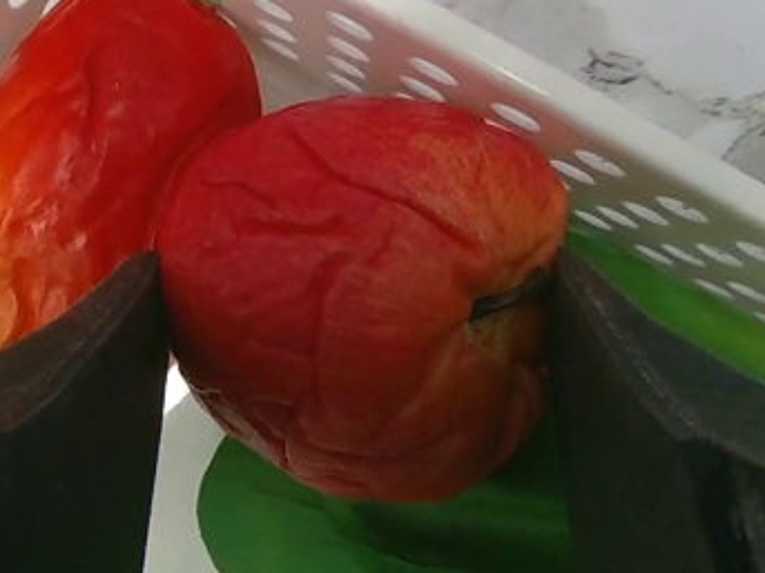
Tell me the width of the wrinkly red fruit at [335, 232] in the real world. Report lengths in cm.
5.6
